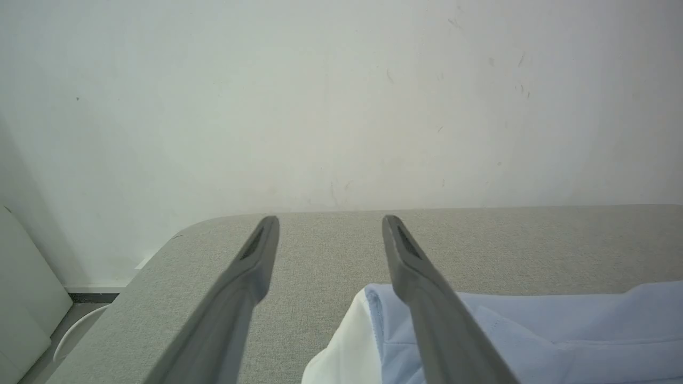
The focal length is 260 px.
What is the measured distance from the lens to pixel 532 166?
62.3 cm

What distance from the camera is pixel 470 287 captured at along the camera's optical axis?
0.930 ft

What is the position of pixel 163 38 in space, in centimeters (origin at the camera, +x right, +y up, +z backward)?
(-33.6, 27.9, -48.4)

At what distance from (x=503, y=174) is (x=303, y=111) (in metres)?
0.50

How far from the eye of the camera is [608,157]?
0.61 metres

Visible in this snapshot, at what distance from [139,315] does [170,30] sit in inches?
19.29

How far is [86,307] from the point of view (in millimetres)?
716

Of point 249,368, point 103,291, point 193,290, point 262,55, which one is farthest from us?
point 103,291

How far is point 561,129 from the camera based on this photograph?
1.921 feet

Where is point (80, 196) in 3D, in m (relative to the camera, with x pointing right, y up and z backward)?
(-0.634, -0.028, -0.614)

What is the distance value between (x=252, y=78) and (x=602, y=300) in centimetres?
61.5

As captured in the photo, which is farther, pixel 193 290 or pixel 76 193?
pixel 76 193

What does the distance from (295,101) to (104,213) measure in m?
0.57

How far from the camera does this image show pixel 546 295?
0.26 m

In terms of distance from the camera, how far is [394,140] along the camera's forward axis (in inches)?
23.23

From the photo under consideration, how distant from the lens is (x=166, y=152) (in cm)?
58.8

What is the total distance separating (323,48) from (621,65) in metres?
0.64

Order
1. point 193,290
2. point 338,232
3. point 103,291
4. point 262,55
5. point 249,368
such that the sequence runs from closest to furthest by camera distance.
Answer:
1. point 249,368
2. point 193,290
3. point 338,232
4. point 262,55
5. point 103,291

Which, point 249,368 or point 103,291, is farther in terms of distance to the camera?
point 103,291

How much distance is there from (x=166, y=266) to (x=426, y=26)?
594 mm

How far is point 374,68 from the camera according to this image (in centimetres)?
52.4

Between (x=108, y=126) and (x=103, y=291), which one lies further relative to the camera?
(x=103, y=291)

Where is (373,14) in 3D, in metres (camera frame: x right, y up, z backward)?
(0.063, 0.318, -0.483)
